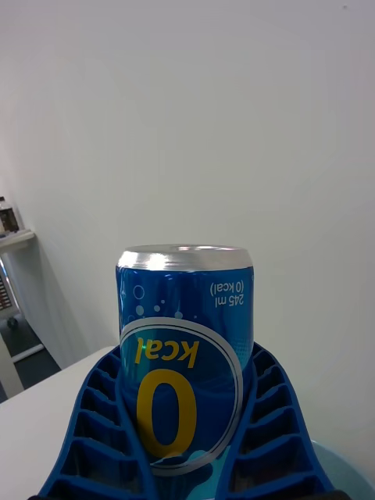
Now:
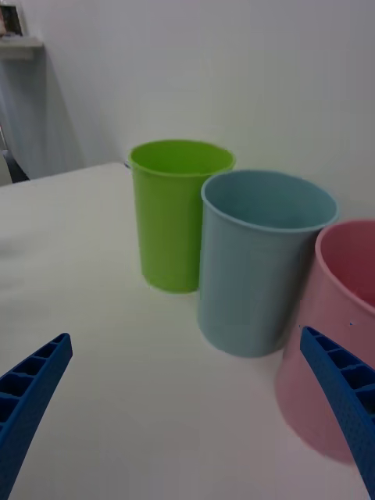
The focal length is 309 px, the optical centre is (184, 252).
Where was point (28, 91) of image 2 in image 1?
[29, 269]
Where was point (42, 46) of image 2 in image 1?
[34, 236]
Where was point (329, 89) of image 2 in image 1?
[318, 297]
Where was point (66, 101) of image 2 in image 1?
[59, 280]
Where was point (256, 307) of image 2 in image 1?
out of view
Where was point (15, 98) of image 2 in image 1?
[20, 273]
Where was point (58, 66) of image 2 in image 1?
[48, 252]
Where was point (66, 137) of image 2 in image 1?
[64, 311]
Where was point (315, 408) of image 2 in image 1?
out of view
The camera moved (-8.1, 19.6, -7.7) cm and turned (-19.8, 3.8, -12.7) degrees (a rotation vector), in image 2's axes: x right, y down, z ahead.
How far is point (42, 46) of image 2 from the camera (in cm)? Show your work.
Same point in image 1: (34, 236)
Lens distortion: too large to triangulate
Depth by eye ≈ 132.0 cm
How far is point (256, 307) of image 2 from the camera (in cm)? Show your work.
Same point in image 1: out of view, so can't triangulate
Depth by eye ≈ 38.5 cm
